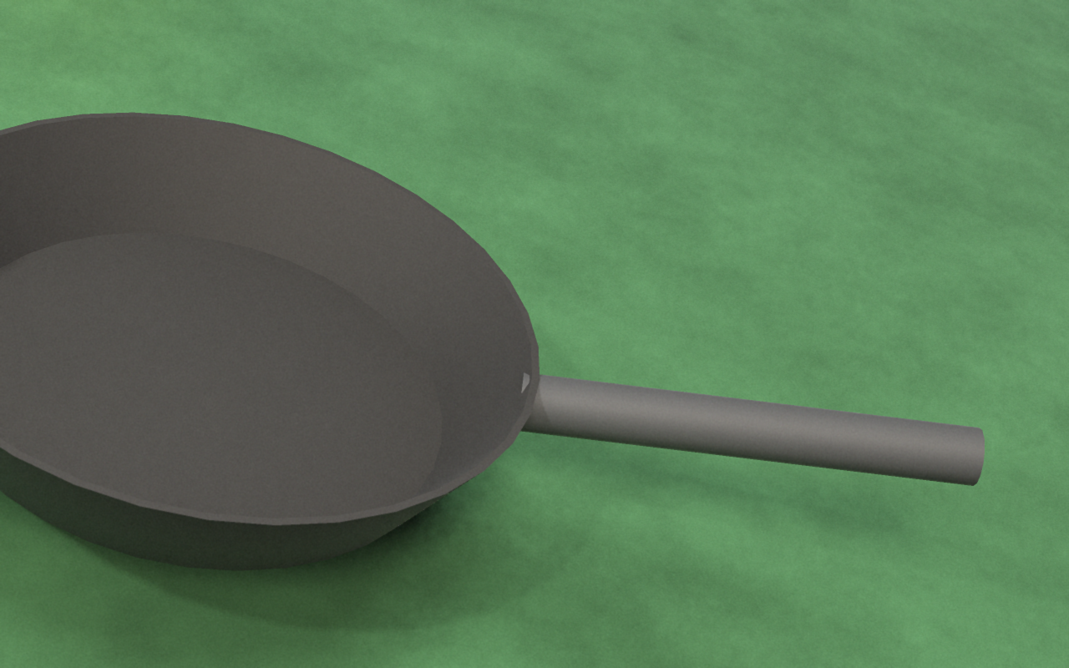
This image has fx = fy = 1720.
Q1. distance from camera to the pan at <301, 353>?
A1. Relative to the camera, the pan at <301, 353> sits at a depth of 67.4cm.

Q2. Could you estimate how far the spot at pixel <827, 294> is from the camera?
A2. The distance from the camera to the spot at pixel <827, 294> is 84.0cm.

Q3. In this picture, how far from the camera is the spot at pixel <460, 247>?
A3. Along the camera's viewing axis, the spot at pixel <460, 247> is 69.8cm out.

